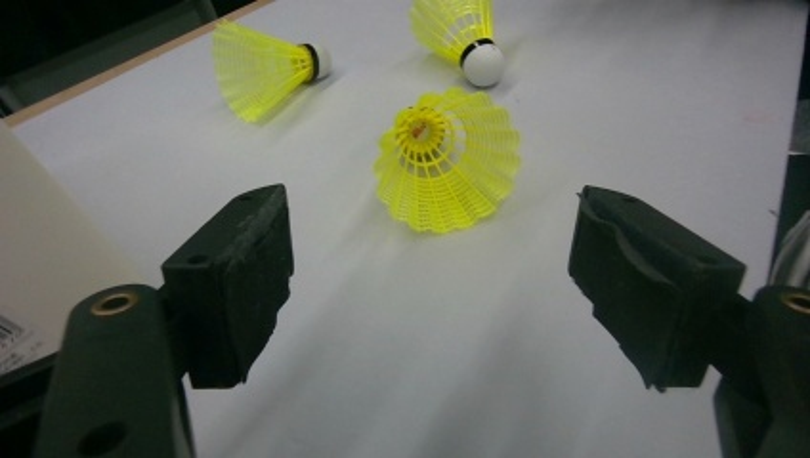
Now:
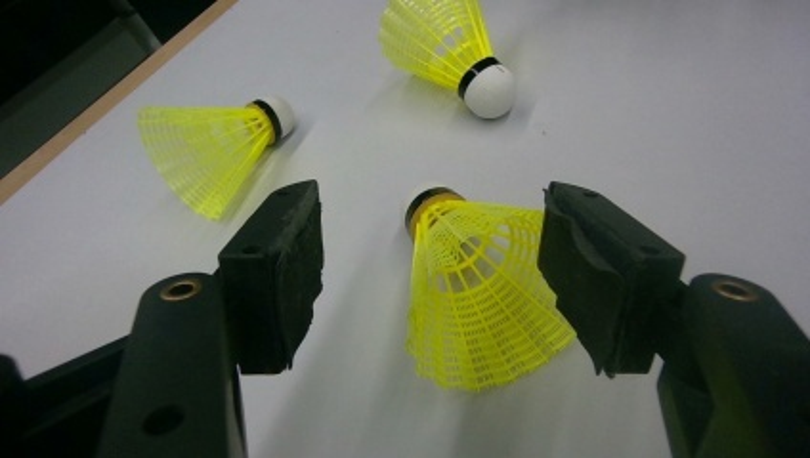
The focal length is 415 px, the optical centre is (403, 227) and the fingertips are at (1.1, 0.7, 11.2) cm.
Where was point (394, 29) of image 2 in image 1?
[422, 8]
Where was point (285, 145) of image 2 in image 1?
[318, 85]
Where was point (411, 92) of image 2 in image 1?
[427, 63]
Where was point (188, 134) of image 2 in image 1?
[248, 56]
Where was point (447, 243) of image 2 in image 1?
[420, 143]
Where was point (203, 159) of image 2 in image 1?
[253, 79]
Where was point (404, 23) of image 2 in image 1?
[429, 4]
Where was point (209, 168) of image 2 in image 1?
[256, 87]
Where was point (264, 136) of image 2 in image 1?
[304, 71]
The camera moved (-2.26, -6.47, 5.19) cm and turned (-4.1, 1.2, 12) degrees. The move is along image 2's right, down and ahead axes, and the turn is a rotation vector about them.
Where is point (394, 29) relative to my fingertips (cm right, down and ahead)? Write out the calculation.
Match in image 1: (422, 8)
Lens distortion: small
Without the rotation = (422, 8) rotated by (4.1, -1.2, -12) degrees = (363, -30)
Disparity in y = -30 - 29 = -59 px
Pixels from centre = -30 - 227 = -257 px
Depth = (focal length · move down - pixels from centre · move ahead) / disparity = (415 · (-6.47) - (-257) · 5.19) / (-59) = (-2685.05 - (-1333.83)) / (-59) = -1351.22 / (-59) = 22.9 cm
Right of the camera = (x - centre x) · depth / focal length = (394 - 403) · 22.9 / 415 = -0.5 cm
Down from the camera = (y - centre y) · depth / focal length = (29 - 227) · 22.9 / 415 = -10.9 cm
From the fingertips = (right, down, depth) - fingertips = (-0.5, -10.9, 22.9) - (1.1, 0.7, 11.2) = (-1.6, -11.6, 11.7) cm
Would closing now pinch that exact spot? no
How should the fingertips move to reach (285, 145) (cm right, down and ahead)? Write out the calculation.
Match in image 1: (318, 85)
Lens distortion: small
Without the rotation = (318, 85) rotated by (4.1, -1.2, -12) degrees = (275, 73)
Disparity in y = 73 - 145 = -72 px
Pixels from centre = 73 - 227 = -154 px
Depth = (focal length · move down - pixels from centre · move ahead) / disparity = (415 · (-6.47) - (-154) · 5.19) / (-72) = (-2685.05 - (-799.26)) / (-72) = -1885.79 / (-72) = 26.2 cm
Right of the camera = (x - centre x) · depth / focal length = (285 - 403) · 26.2 / 415 = -7.4 cm
Down from the camera = (y - centre y) · depth / focal length = (145 - 227) · 26.2 / 415 = -5.2 cm
From the fingertips = (right, down, depth) - fingertips = (-7.4, -5.2, 26.2) - (1.1, 0.7, 11.2) = (-8.5, -5.9, 15.0) cm
Would closing now pinch that exact spot? no
